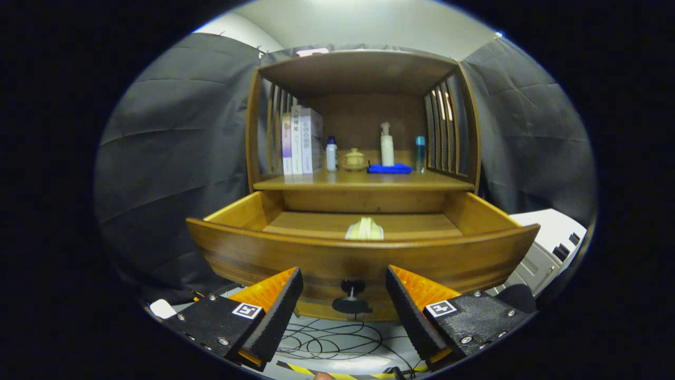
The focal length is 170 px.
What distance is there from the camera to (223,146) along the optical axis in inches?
30.87

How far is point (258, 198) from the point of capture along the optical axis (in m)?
0.371

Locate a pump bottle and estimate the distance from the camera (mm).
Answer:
(387, 144), 560 mm

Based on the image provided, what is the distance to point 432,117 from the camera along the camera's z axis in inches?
20.88

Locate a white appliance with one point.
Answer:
(548, 248)

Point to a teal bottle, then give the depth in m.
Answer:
(420,153), 0.545 m

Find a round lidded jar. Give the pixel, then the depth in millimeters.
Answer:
[354, 159], 552 millimeters

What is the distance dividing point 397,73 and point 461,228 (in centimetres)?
52.5

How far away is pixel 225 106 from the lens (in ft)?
2.417

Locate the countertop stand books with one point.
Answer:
(301, 140)

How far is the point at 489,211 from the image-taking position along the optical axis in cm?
23.2

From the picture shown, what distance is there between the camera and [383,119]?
610 mm

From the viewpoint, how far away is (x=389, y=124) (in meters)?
0.612

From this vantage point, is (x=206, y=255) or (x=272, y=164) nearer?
(x=206, y=255)

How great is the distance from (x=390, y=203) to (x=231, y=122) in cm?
102.7

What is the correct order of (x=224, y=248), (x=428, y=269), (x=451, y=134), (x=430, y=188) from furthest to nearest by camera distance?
(x=451, y=134) → (x=430, y=188) → (x=224, y=248) → (x=428, y=269)

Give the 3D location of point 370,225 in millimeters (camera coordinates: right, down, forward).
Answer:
(58, 66, 340)

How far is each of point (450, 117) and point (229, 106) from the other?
115.9 centimetres

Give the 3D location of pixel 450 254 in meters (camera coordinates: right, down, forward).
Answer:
(0.103, 0.062, 0.133)

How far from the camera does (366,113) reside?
0.611 meters

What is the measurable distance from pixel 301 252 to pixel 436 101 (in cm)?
62.9

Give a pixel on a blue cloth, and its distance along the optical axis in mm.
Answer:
(389, 168), 508 mm
